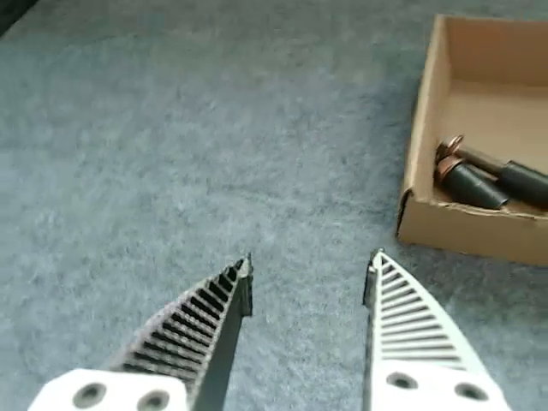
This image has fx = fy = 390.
- distance camera pixel <61, 258>
(A) 14 centimeters (B) 7 centimeters (C) 27 centimeters
- (C)
- So how far away from us is pixel <350, 44> in this picture?
(A) 16 centimeters (B) 34 centimeters
- (B)
- Which would the camera see as farther away: pixel <503, 322> or pixel <120, 276>?
(A) pixel <503, 322> (B) pixel <120, 276>
- (B)
- Tell me which of pixel <226, 174> and pixel <513, 187> sits nearer to the lens.
(A) pixel <513, 187> (B) pixel <226, 174>
- (A)
- Distance between pixel <513, 187> and pixel <61, 258> please
(A) 29 centimeters (B) 16 centimeters
- (A)
- What is the depth value of pixel <181, 344>?
(A) 5 centimeters (B) 31 centimeters (C) 17 centimeters (D) 9 centimeters
- (D)
- distance from pixel <181, 344> to pixel <120, 276>?
(A) 9 centimeters (B) 2 centimeters (C) 5 centimeters (D) 18 centimeters
- (D)
